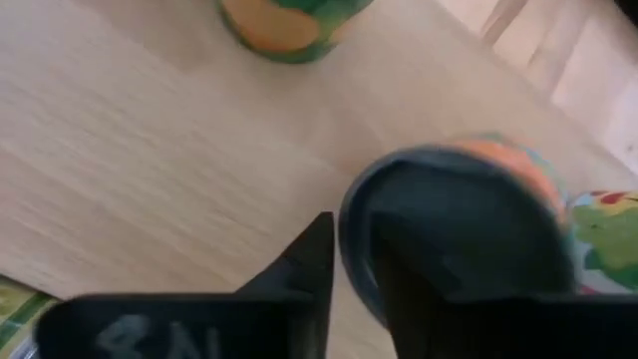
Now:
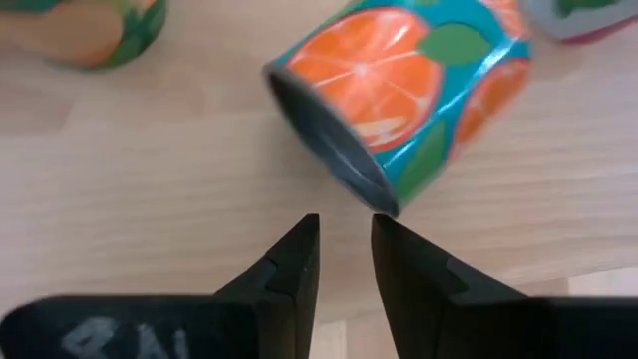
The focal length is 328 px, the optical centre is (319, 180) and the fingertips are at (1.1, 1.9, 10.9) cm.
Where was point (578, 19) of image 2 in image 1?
[594, 277]
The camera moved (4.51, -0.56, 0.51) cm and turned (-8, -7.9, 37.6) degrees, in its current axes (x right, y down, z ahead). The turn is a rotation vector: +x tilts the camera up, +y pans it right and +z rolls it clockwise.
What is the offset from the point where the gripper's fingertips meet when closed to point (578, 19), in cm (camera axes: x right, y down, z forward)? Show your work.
Match in image 1: (594, 277)
Lens distortion: small
Without the rotation = (594, 277) rotated by (8, 7.9, -37.6) degrees = (670, 12)
Shift in x = 670 − 578 = 92 px
Pixels from centre = 670 − 319 = 351 px
Depth = (focal length × move right − pixels from centre × move ahead) / shift = (328 × 4.51 − 351 × 0.51) / 92 = (1479.28 − 179.01) / 92 = 1300.27 / 92 = 14.1 cm
Right of the camera ≈ 11.3 cm
Down from the camera ≈ -7.0 cm
Offset = (right, down, depth) − fingertips = (11.3, -7.0, 14.1) − (1.1, 1.9, 10.9) = (10.2, -8.9, 3.2) cm
Between the fingers? no
